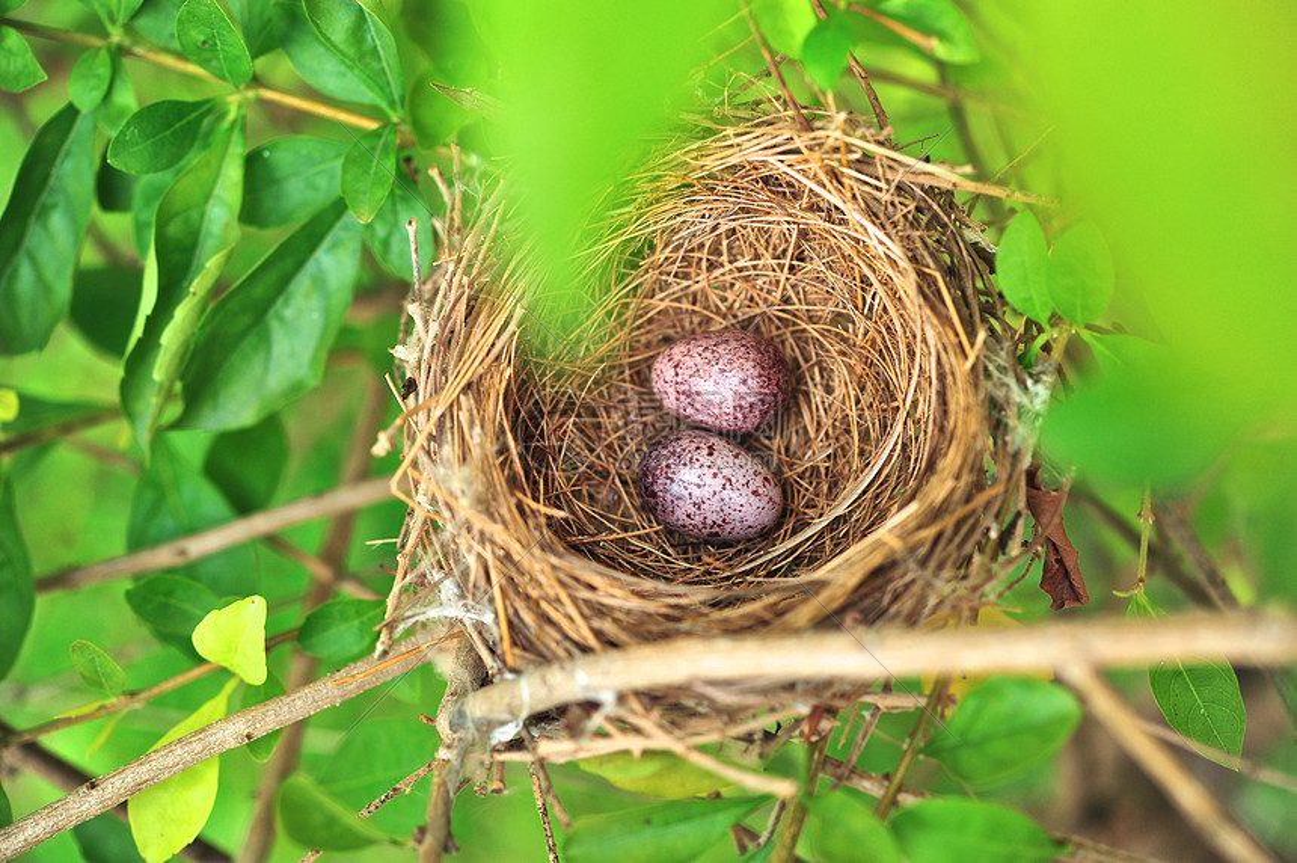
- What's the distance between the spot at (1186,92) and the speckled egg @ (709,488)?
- About 4.0 in
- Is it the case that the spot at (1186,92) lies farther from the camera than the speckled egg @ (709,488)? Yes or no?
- No
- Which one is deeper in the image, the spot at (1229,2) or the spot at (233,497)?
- The spot at (233,497)
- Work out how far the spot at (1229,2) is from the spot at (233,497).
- About 6.0 in
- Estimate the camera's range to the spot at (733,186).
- About 5.7 in
